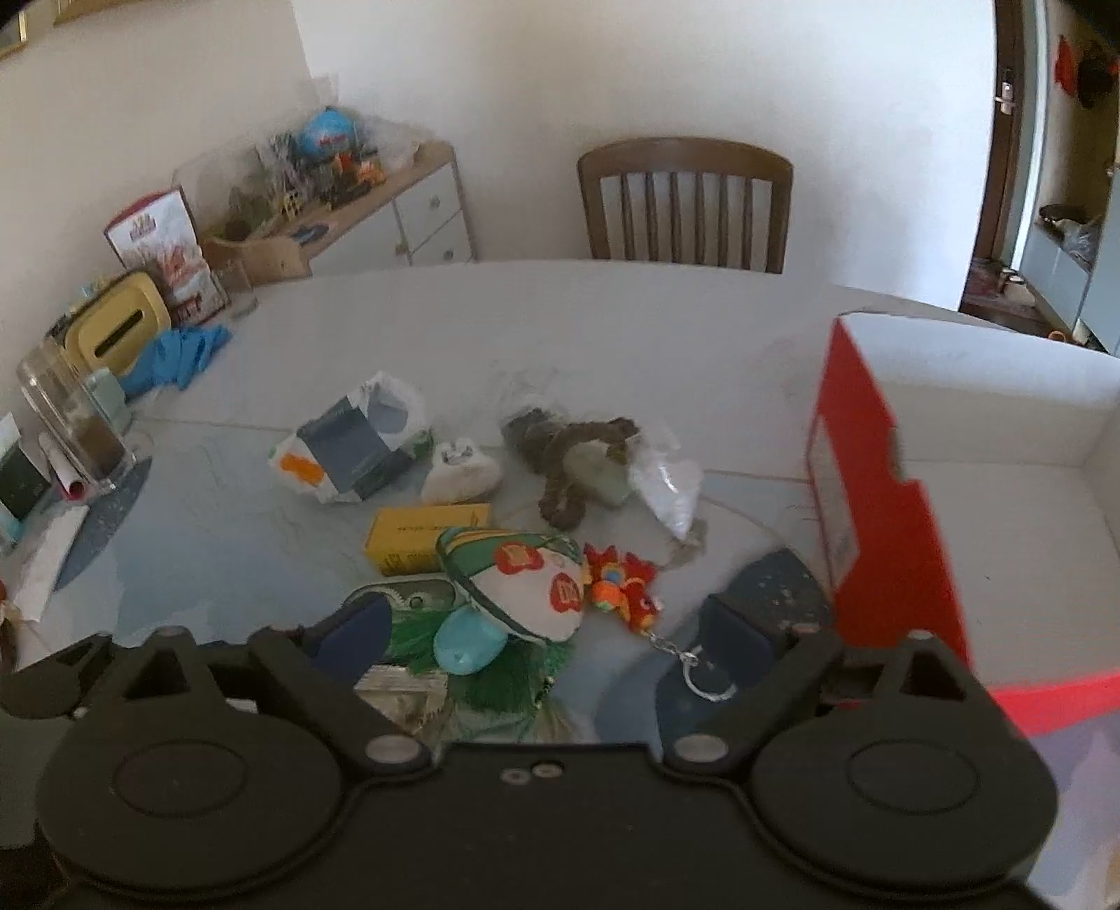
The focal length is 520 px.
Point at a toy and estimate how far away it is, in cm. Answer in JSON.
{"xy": [620, 586], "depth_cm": 26.4}
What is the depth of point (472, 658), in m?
0.240
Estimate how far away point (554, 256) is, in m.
1.240
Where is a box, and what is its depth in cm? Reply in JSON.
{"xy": [402, 535], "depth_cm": 28.2}
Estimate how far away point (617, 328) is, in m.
0.453
